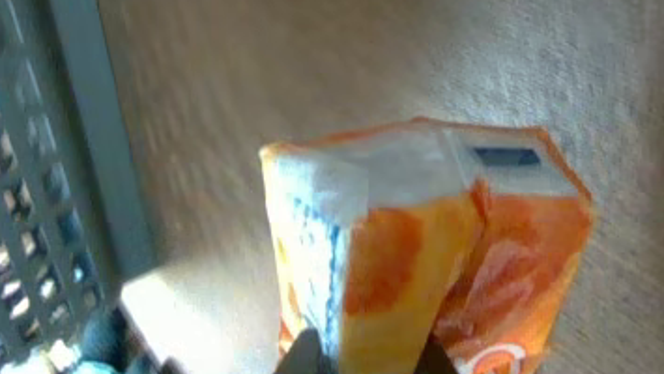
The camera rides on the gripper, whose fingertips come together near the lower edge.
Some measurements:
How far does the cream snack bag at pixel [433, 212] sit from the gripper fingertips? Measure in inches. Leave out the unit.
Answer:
1.5
